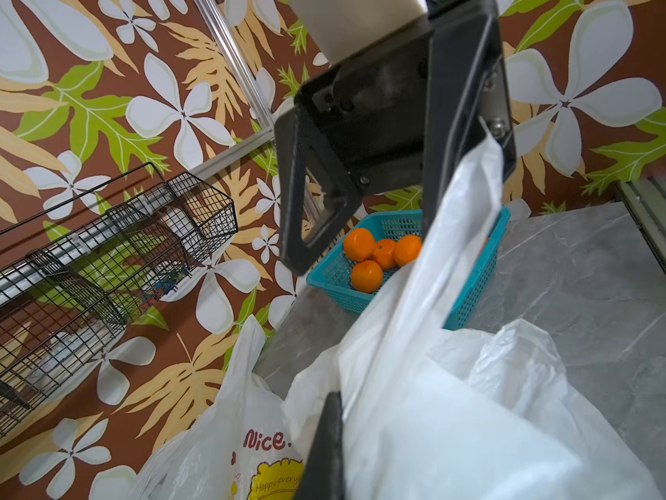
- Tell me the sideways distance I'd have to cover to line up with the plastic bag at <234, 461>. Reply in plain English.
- Best guess: 14.2 centimetres to the left.
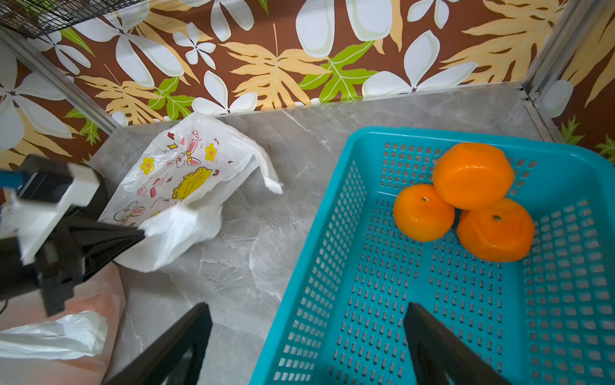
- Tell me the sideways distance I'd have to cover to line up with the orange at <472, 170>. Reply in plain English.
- Best guess: 17.8 centimetres to the right.
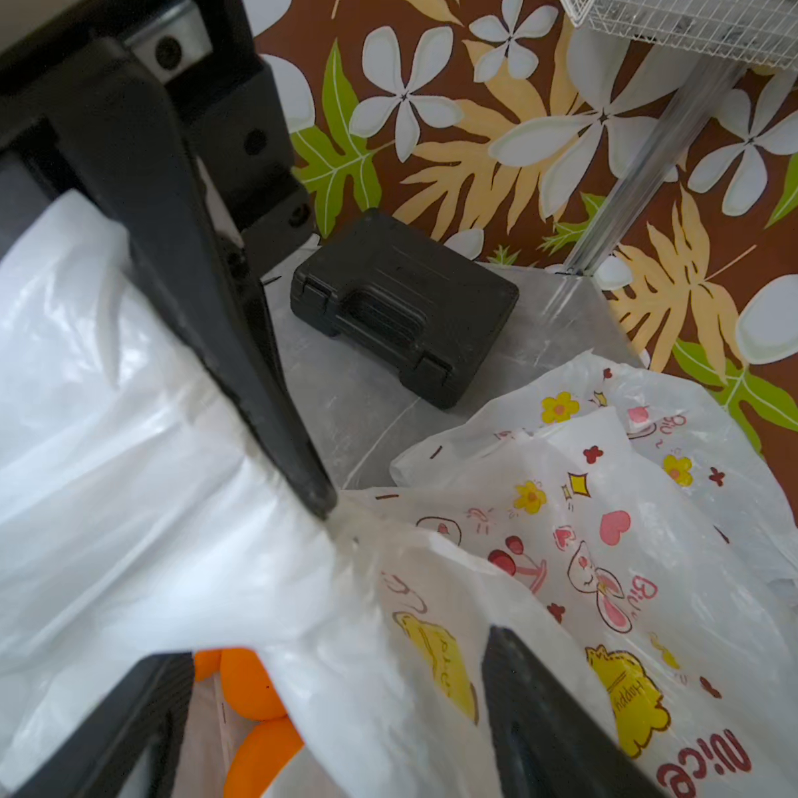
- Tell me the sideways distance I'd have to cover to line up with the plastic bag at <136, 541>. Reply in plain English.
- Best guess: 3.6 centimetres to the left.
